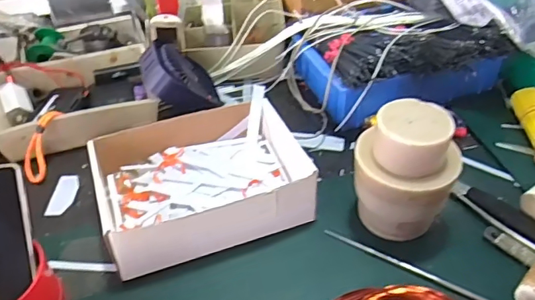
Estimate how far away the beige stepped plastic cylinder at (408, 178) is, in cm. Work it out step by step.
Edge pixels: (408, 98), (408, 240)
Real size ≈ 16.1 cm
Size in the image = 240 − 98 = 142 px
Focal length ≈ 490 px
Depth = focal length × real size / size in the image = 490 × 16.1 / 142 = 55.6 cm
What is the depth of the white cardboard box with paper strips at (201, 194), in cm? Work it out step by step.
Edge pixels: (103, 236), (316, 166)
Real size ≈ 27.8 cm
Size in the image = √((316 − 103)² + (236 − 166)²) = 224 px
Depth = focal length × real size / size in the image = 490 × 27.8 / 224 = 60.8 cm
